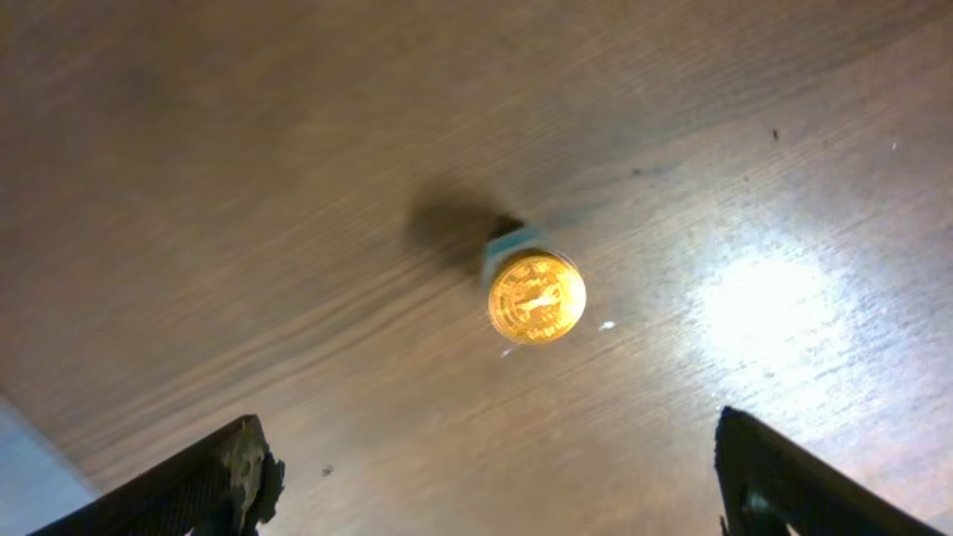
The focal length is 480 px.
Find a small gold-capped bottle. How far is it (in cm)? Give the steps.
Location: (533, 283)
Endpoints: (492, 324), (556, 253)
Apparent span = √((556 − 492)² + (324 − 253)²) = 96 px
Physical span ≈ 3.9 cm
Depth = focal length × physical span ÷ apparent span = 480 × 3.9 ÷ 96 = 19.5 cm
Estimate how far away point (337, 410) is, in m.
0.268
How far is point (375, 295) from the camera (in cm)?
24.9
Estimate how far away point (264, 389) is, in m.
0.264
